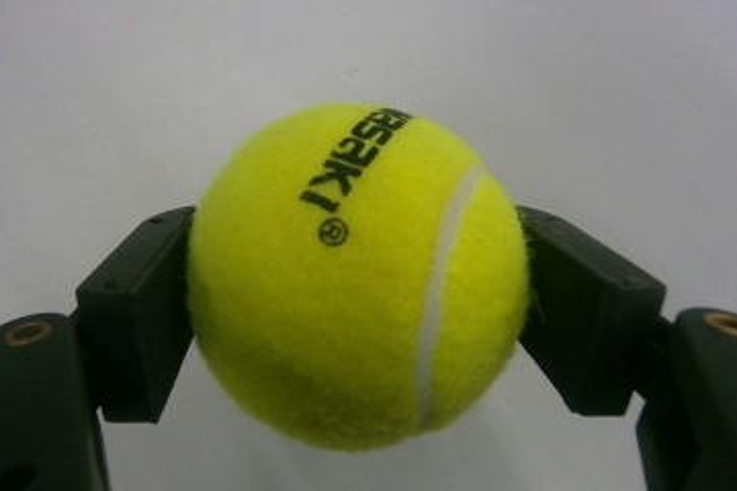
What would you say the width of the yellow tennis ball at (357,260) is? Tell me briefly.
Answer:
Somewhere near 6.2 centimeters.
